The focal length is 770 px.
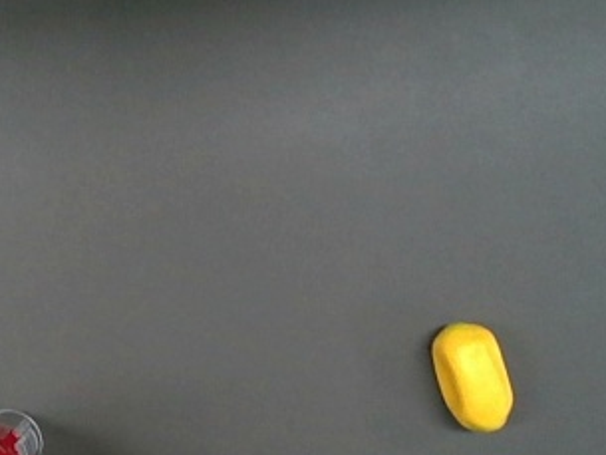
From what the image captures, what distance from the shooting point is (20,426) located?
1.822 feet

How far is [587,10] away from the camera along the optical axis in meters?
0.586

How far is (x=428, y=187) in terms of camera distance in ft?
1.913

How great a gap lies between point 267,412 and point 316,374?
48 millimetres

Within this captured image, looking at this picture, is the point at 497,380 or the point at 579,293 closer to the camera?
the point at 497,380

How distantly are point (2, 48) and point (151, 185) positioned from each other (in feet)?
0.490

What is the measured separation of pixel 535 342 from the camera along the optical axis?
596 mm

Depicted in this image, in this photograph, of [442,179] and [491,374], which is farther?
[442,179]

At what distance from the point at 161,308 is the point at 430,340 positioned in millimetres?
203

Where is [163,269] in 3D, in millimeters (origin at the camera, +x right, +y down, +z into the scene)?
(-105, 31, 570)

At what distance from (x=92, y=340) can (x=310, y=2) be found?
0.296 metres

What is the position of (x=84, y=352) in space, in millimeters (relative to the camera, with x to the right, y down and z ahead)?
(-168, 96, 568)

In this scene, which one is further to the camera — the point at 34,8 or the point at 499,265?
the point at 499,265

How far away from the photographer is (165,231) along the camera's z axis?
0.569 m

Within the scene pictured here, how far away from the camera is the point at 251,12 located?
1.857 feet

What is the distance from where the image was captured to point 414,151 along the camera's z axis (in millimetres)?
581

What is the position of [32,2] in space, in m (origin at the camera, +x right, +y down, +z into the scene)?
(-0.198, -0.165, 0.552)

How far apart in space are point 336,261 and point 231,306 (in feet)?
0.280

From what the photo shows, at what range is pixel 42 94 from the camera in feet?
1.823

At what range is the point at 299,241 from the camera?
1.894 ft

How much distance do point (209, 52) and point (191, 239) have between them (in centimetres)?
13.6
